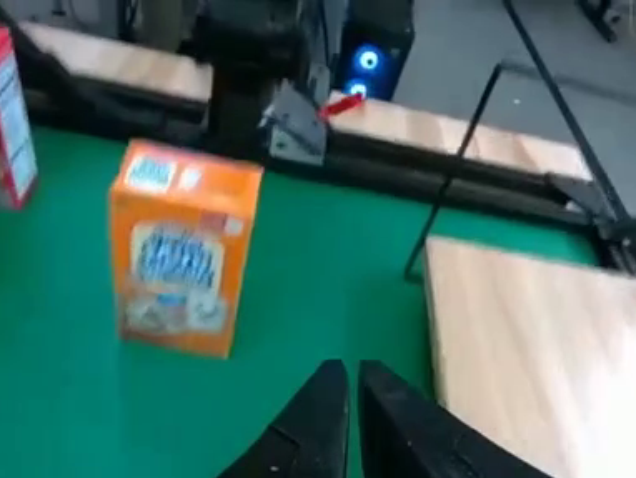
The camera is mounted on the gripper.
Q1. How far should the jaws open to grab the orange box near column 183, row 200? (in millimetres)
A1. 71 millimetres

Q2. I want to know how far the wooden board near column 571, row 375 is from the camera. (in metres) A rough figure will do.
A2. 0.35 metres

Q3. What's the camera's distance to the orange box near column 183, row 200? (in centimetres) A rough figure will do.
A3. 27 centimetres

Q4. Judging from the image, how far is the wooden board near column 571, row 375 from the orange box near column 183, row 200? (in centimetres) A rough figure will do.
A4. 26 centimetres

